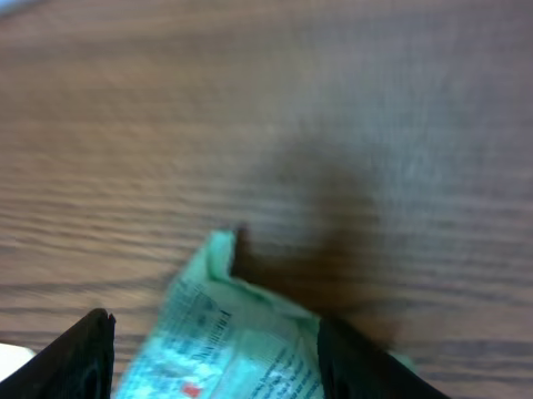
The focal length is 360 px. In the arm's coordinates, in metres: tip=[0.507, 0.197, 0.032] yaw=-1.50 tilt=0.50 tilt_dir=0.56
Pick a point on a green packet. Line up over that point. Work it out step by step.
Green packet: at (230, 348)
Going straight down, the gripper lands at: (232, 319)
Gap right in the image ≈ -0.001 m
Gap up in the image ≈ -0.008 m
Image right, in the arm's axes = (cos(yaw), sin(yaw)) = (cos(-1.50), sin(-1.50)) = (0.071, -0.997)
Image up, in the arm's axes = (-sin(yaw), cos(yaw)) = (0.997, 0.071)
Move = gap right × image right + gap up × image up = -0.001 × (0.071, -0.997) + (-0.008) × (0.997, 0.071) = (-0.008, 0.000) m
New position = tip + move = (0.507, 0.197) + (-0.008, 0.000) = (0.499, 0.197) m
Length of the move = √((-0.008)² + 0.000²) = 0.008 m
Already lined up (within 0.02 m)? 0.008 < 0.02, so yes
